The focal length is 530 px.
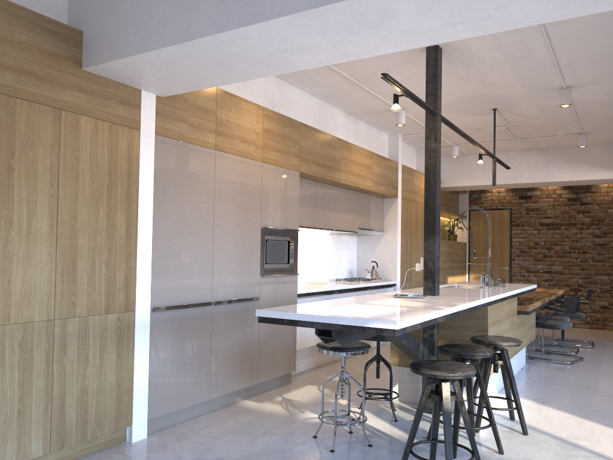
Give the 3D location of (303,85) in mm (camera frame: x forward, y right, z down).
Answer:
(5234, -32, -1500)

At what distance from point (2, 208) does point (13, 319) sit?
57 cm

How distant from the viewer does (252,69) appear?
3.00 m

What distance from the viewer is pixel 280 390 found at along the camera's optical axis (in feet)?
15.4

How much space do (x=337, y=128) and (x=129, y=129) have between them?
123 inches

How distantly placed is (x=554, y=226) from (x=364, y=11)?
8.43 metres

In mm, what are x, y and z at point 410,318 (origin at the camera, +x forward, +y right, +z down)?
(2627, 517, 397)

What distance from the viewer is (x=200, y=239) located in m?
3.89

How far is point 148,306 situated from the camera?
347 cm

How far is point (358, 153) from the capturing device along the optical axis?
6143mm

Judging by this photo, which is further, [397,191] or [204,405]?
[397,191]

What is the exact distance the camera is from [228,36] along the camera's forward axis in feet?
8.34

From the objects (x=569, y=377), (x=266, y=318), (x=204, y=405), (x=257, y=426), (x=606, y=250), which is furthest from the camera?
(x=606, y=250)

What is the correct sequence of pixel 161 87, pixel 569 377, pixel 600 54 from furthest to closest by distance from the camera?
pixel 569 377, pixel 600 54, pixel 161 87

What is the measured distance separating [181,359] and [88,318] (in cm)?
84

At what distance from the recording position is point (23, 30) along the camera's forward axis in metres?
2.75

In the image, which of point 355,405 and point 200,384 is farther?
point 355,405

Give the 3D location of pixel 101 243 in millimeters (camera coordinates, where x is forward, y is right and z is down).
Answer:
(3161, -1221, 32)

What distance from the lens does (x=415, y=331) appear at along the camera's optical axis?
4.38 metres

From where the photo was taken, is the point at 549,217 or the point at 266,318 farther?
the point at 549,217

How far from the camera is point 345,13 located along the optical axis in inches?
89.7

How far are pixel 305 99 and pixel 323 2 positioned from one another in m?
3.24

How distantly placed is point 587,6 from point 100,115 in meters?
2.58
